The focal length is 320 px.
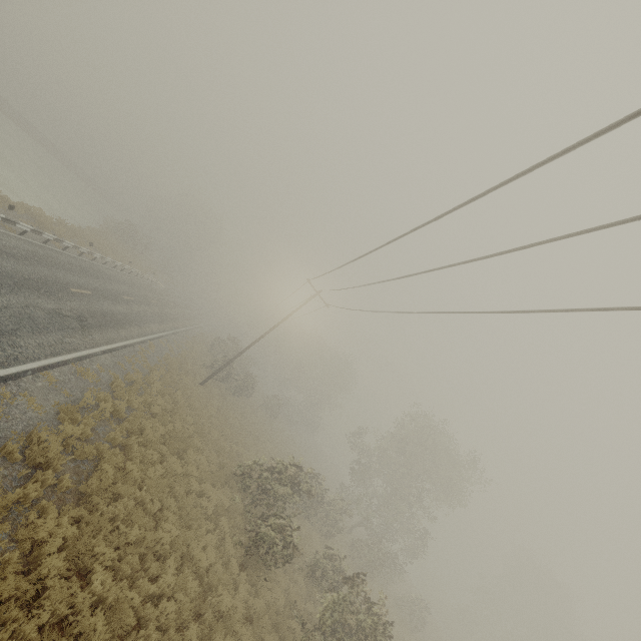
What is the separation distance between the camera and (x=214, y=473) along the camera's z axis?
50.1 feet

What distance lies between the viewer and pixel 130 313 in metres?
22.4

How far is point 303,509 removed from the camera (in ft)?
73.0

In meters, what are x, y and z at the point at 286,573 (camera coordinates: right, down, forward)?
(-1.52, 11.49, 14.56)

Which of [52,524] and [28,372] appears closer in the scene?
[52,524]

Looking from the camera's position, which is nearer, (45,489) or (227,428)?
(45,489)

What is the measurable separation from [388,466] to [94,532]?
25.4m

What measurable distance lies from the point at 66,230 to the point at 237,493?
2294 cm

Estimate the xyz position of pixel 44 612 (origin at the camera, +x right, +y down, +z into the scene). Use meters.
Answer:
(-4.89, 5.18, 5.68)

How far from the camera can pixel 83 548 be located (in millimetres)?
6875

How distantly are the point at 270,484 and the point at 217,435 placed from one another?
5889 mm

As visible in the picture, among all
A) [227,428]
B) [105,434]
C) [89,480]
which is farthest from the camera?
[227,428]

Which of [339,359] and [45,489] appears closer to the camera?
[45,489]

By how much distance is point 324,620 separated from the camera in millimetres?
11062

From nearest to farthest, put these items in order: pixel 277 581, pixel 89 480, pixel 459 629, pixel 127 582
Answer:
pixel 127 582
pixel 89 480
pixel 277 581
pixel 459 629

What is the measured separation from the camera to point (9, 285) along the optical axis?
12.0 m
